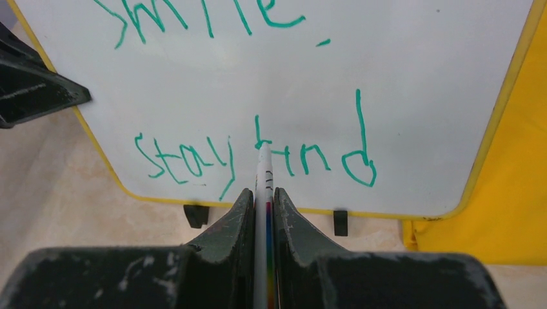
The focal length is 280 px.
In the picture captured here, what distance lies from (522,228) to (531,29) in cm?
16.4

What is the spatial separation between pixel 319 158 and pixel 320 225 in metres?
0.092

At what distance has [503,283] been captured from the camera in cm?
25.0

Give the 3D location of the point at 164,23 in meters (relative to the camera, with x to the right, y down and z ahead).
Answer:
(-0.080, -0.097, 0.202)

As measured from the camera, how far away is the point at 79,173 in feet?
1.273

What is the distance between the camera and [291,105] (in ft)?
0.720

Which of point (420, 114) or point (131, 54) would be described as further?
point (131, 54)

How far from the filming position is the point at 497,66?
0.560 ft

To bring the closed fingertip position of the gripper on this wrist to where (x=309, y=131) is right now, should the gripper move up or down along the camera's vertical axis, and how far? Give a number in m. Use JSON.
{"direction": "up", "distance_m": 0.041}

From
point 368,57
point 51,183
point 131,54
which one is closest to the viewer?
point 368,57

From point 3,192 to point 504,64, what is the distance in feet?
1.968

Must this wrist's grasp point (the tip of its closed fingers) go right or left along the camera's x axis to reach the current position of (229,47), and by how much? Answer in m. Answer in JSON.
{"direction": "left", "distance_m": 0.028}

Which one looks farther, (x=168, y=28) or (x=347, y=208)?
(x=347, y=208)

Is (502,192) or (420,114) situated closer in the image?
(420,114)

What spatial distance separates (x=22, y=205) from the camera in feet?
1.286

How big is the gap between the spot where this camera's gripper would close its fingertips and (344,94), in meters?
0.103

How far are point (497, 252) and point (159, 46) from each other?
1.074ft

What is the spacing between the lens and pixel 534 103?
244 mm

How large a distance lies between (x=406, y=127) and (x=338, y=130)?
1.96 inches

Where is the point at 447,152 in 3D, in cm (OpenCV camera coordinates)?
(13.3, -0.3, 21.2)

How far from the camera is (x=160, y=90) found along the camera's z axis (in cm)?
23.8

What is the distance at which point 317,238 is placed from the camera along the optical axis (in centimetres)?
8.1

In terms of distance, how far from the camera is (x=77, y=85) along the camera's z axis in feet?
0.816

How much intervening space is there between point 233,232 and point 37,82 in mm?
264

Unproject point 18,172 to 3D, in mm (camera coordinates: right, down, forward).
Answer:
(-382, 25, 412)

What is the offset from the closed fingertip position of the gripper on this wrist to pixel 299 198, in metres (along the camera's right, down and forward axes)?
(0.029, 0.021, 0.126)

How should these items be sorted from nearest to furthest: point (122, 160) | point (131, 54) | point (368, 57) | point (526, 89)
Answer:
point (368, 57) < point (131, 54) < point (526, 89) < point (122, 160)
